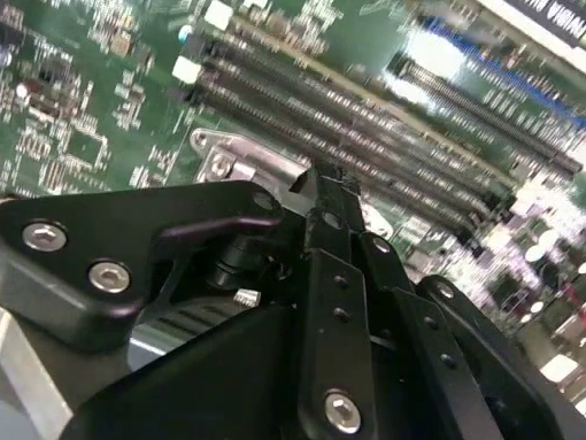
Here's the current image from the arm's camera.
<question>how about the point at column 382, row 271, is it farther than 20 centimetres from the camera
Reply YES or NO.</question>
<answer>NO.</answer>
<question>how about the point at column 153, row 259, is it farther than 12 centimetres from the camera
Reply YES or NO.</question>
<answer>NO.</answer>
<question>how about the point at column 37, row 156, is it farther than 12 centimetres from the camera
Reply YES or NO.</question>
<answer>YES.</answer>
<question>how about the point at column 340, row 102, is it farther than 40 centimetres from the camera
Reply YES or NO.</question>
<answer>NO.</answer>
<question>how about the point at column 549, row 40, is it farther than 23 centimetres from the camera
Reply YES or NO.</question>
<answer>NO.</answer>
